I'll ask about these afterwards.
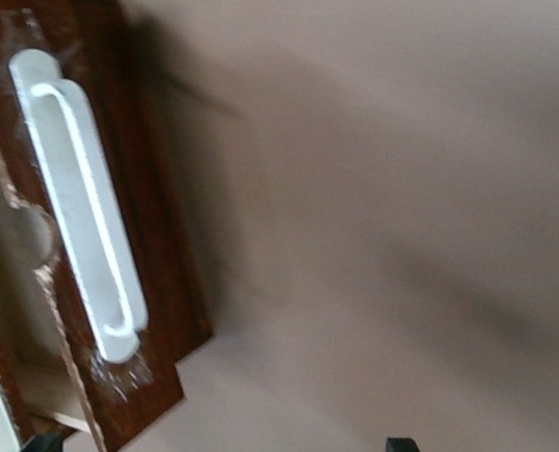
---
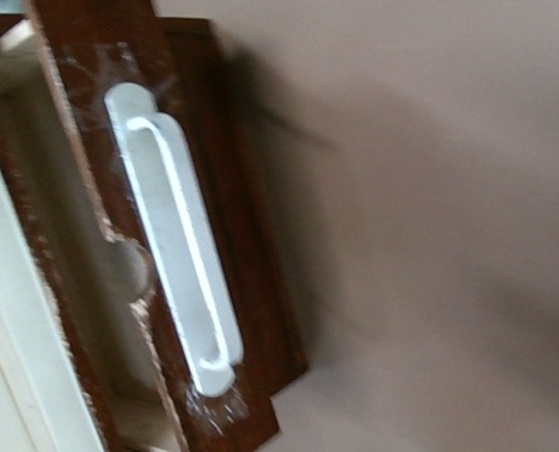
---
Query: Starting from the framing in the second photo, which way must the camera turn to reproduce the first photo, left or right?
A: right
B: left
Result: A: right
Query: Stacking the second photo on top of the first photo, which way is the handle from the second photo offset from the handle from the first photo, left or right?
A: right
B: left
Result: A: right
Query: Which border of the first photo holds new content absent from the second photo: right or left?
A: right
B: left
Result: A: right
